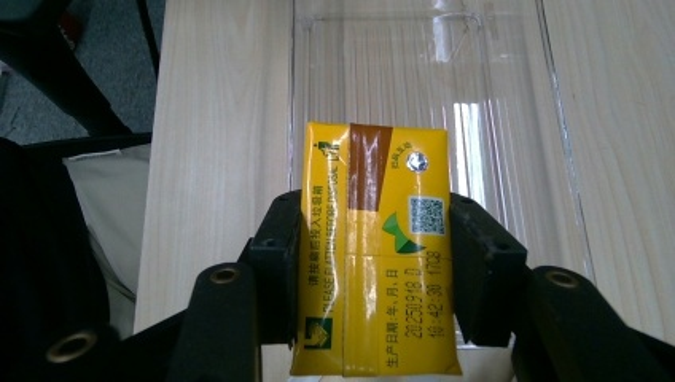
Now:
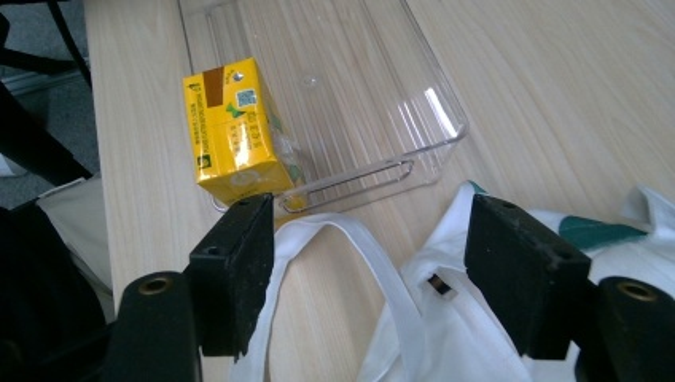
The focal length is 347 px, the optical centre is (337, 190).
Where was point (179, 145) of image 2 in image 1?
[240, 182]
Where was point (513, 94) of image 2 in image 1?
[625, 242]
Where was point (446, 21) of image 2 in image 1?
[574, 125]
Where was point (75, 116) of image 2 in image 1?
[115, 32]
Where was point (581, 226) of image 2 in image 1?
out of view
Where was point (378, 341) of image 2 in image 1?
out of view
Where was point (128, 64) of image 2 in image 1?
[204, 61]
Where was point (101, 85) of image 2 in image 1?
[168, 77]
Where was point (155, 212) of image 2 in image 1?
[197, 255]
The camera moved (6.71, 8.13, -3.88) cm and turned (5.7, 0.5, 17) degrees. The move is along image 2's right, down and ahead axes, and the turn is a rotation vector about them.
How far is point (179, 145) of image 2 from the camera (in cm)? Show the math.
Match in image 1: (240, 182)
Lens distortion: small
With the camera's turn undone = (240, 182) rotated by (-5.7, -0.5, -17) degrees = (243, 246)
Shift in y = 246 - 145 = 101 px
Pixels from centre = 246 - 190 = 56 px
Depth = (focal length · move down - pixels from centre · move ahead) / shift = (347 · 8.13 - 56 · (-3.88)) / 101 = (2821.11 - (-217.28)) / 101 = 3038.39 / 101 = 30.1 cm
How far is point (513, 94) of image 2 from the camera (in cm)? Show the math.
Match in image 1: (625, 242)
Lens distortion: small
With the camera's turn undone = (625, 242) rotated by (-5.7, -0.5, -17) degrees = (630, 190)
Shift in x = 630 - 513 = 117 px
Pixels from centre = 630 - 337 = 293 px
Depth = (focal length · move right - pixels from centre · move ahead) / shift = (347 · 6.71 - 293 · (-3.88)) / 117 = (2328.37 - (-1136.84)) / 117 = 3465.21 / 117 = 29.6 cm
